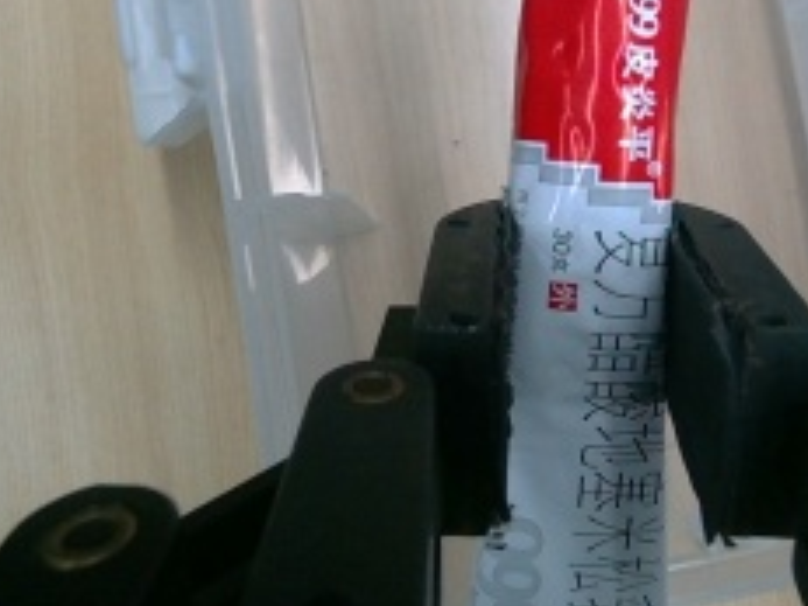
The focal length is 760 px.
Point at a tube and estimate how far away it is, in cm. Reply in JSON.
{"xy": [571, 562], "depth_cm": 9.6}
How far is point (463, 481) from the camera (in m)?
0.08
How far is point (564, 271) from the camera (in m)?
0.10
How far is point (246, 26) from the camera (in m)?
0.26
